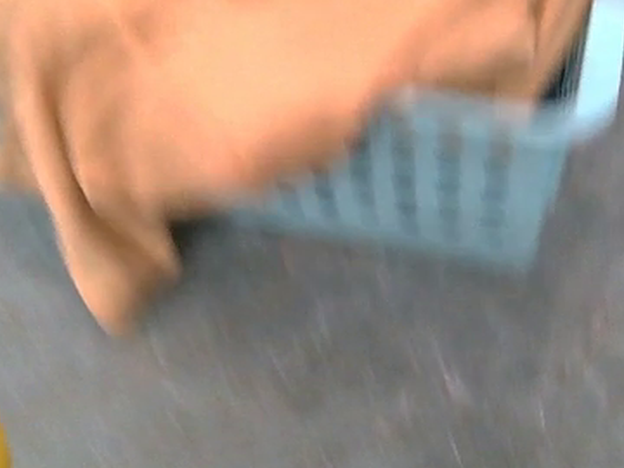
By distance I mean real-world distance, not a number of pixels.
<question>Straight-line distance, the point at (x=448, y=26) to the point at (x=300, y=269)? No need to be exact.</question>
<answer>approx. 4 inches</answer>
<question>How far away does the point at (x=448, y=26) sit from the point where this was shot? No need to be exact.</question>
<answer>approx. 8 inches</answer>
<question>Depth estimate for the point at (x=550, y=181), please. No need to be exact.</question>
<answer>approx. 8 inches</answer>
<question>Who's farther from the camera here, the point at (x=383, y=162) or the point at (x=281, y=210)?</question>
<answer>the point at (x=281, y=210)</answer>
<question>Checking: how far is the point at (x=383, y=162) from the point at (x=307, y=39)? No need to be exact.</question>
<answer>approx. 2 inches</answer>
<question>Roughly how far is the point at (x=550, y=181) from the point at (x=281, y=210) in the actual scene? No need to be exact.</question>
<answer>approx. 4 inches</answer>
